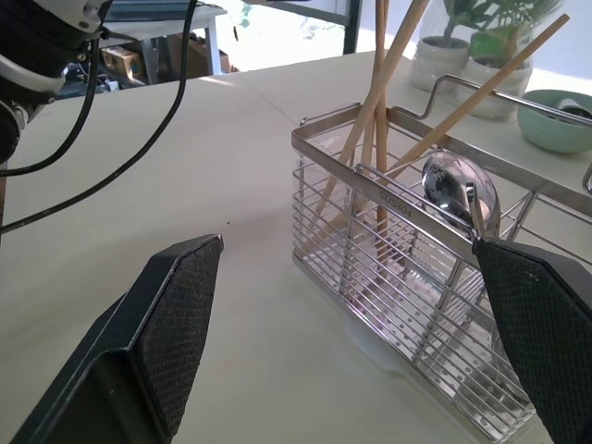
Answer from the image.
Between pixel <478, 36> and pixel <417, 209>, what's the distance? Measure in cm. Roughly 55.4cm in a straight line.
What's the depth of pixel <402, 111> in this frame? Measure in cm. Looks like 26.6cm.
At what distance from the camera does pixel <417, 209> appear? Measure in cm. It's about 18.7cm away.
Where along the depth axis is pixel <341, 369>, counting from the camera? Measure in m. 0.269m or so.
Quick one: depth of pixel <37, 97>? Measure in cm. Roughly 25.0cm from the viewpoint.
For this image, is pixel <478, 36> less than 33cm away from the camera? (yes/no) no
